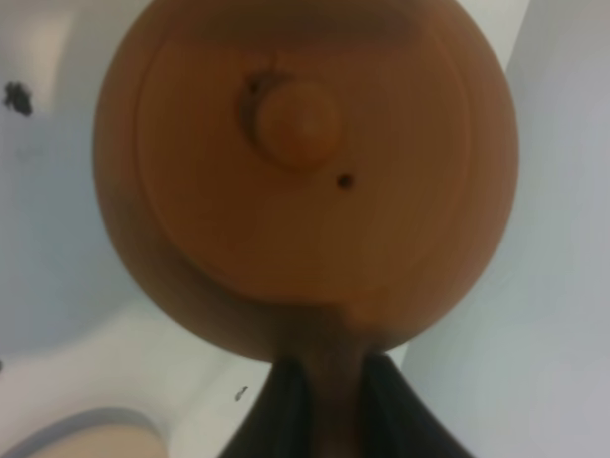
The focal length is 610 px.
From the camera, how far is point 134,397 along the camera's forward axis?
0.838 ft

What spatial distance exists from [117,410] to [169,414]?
0.035 m

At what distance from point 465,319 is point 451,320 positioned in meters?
0.012

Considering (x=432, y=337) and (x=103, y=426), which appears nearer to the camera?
(x=103, y=426)

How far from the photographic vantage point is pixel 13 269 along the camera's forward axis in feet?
0.613

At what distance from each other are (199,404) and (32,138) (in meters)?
0.167

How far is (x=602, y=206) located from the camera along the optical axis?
398 mm

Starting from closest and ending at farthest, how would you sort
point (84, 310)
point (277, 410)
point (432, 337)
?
point (277, 410) < point (84, 310) < point (432, 337)

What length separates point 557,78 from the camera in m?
0.396

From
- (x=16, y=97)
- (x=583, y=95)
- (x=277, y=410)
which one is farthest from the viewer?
(x=583, y=95)

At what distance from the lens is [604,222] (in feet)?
1.308

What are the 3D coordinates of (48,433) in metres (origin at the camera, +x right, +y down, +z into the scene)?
(-0.093, 0.074, 0.224)

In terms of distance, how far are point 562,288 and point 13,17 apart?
37.1 centimetres

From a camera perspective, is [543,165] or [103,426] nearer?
[103,426]

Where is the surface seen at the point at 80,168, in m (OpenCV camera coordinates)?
(-0.070, -0.019, 0.191)

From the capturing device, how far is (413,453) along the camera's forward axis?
0.082 m

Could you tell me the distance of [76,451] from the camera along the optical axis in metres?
0.231

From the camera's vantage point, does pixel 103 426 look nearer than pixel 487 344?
Yes

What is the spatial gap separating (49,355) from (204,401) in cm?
10.4

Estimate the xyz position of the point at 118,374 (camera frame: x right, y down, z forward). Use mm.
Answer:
(-73, 57, 242)

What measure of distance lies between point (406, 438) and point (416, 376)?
42.6 centimetres

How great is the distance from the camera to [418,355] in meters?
0.490

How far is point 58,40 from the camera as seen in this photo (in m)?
0.169
